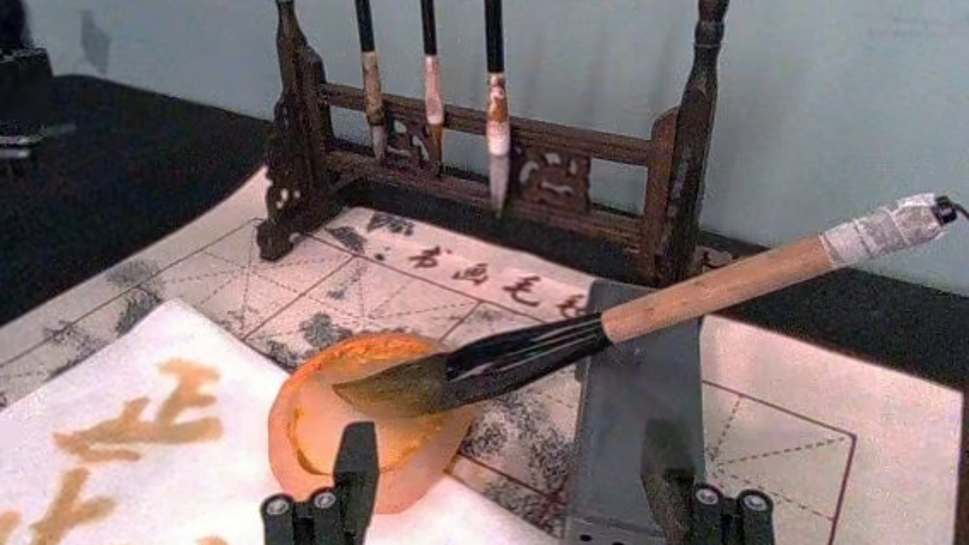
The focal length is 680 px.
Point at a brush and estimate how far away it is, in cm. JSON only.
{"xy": [493, 366], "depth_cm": 27.1}
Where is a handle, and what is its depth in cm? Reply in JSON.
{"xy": [903, 224], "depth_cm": 20.1}
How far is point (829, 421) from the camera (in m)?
0.308
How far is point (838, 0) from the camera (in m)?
0.356
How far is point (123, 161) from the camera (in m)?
0.613
